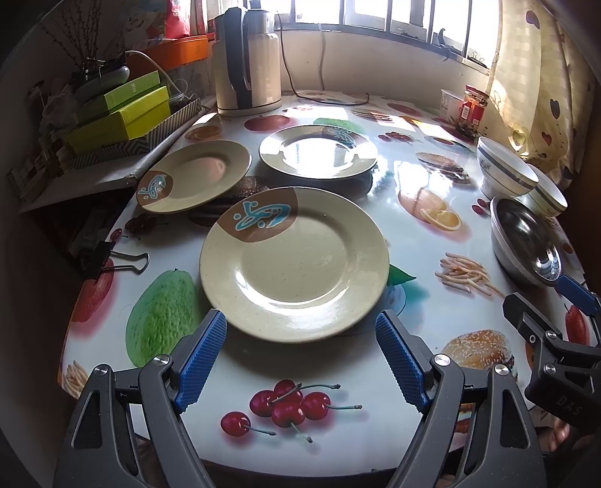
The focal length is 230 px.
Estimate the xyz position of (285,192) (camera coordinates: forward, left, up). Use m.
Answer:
(0.219, 0.013, 0.058)

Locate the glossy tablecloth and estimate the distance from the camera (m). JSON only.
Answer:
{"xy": [413, 240], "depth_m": 0.198}

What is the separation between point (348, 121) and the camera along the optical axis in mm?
373

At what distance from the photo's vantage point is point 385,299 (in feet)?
0.537

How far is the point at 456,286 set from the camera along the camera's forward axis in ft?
0.549

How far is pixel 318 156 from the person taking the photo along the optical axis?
27.1cm

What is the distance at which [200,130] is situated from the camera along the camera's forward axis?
36.2cm

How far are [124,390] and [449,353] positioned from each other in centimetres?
19.2

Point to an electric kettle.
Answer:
[248, 60]

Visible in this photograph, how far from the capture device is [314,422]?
4.42 inches

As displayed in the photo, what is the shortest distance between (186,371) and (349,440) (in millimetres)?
108

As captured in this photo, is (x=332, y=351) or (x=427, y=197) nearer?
(x=332, y=351)

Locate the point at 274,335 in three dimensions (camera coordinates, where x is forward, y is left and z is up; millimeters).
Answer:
(136, 15, -52)

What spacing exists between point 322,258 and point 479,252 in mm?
171

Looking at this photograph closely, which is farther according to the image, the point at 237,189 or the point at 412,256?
the point at 237,189

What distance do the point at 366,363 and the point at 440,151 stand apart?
0.378 m

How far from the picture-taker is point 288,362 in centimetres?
13.8

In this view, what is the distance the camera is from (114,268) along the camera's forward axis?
0.180m

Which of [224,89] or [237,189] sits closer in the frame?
[237,189]
